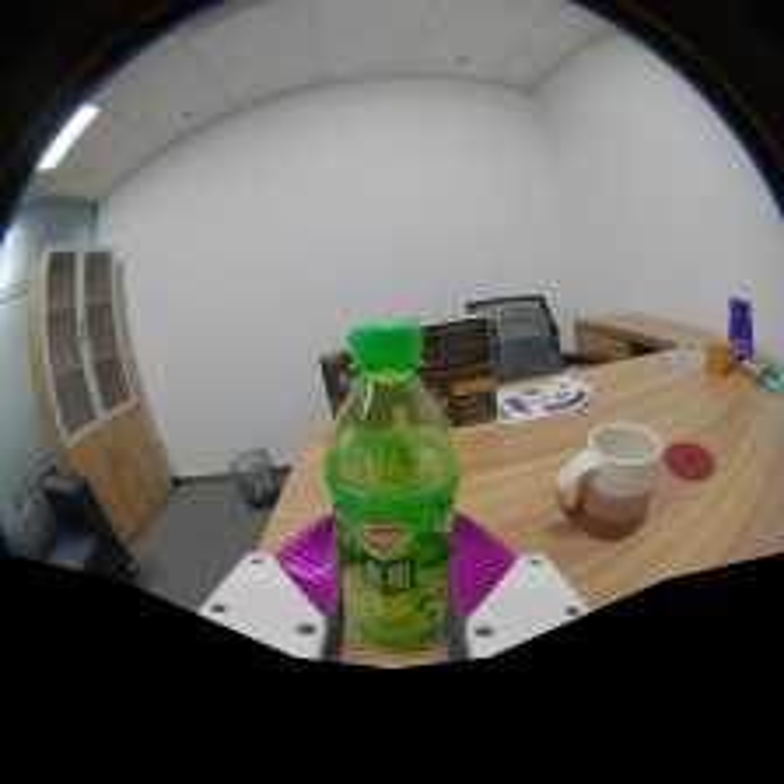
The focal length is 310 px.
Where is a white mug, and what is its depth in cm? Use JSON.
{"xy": [617, 477], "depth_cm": 18.4}
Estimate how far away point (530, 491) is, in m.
0.290
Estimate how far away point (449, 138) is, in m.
1.315
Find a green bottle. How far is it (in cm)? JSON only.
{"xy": [393, 491], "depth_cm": 9.0}
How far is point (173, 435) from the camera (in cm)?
174.1
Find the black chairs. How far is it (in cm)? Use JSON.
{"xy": [530, 341], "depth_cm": 118.1}
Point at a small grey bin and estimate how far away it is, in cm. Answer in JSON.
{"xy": [250, 474], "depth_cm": 152.7}
